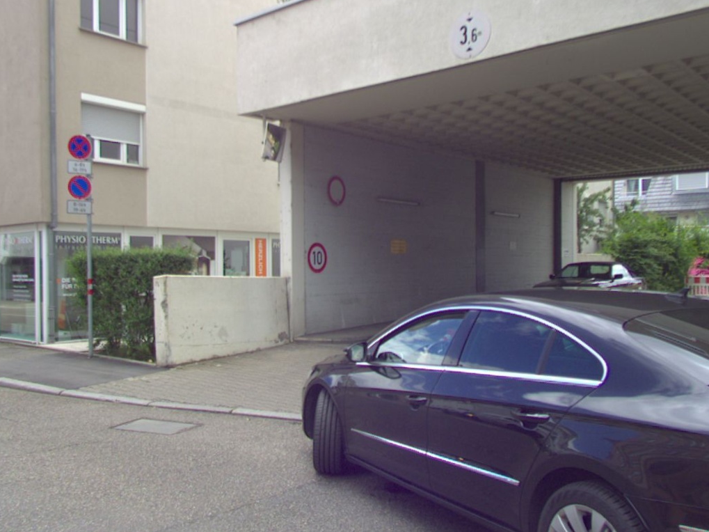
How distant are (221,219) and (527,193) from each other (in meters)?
8.81

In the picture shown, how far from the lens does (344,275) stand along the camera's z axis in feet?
45.2

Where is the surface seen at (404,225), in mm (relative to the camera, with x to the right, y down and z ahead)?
(1082, -875, 15457)

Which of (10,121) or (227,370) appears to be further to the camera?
(10,121)

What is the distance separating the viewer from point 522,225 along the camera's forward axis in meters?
20.1

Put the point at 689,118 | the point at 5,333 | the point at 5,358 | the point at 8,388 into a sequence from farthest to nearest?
1. the point at 5,333
2. the point at 689,118
3. the point at 5,358
4. the point at 8,388

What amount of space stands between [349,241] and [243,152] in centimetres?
571

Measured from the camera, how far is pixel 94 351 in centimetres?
1193

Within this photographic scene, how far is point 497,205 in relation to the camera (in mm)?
18920

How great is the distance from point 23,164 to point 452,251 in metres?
9.94

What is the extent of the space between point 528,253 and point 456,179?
440 centimetres

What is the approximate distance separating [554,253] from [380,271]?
29.8 feet

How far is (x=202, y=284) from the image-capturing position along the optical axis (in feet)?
36.1

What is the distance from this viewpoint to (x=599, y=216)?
25645 millimetres

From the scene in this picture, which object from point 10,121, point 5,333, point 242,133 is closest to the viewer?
point 10,121

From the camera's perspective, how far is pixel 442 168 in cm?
1676

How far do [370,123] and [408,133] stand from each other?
4.02ft

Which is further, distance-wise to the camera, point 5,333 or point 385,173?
point 5,333

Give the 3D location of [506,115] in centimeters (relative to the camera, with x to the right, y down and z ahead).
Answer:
(276, -267, 1304)

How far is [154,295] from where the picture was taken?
1121 centimetres

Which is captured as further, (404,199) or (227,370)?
(404,199)

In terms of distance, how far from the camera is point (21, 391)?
928 centimetres

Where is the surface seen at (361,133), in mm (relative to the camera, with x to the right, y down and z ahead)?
(117, -2616, 14171)
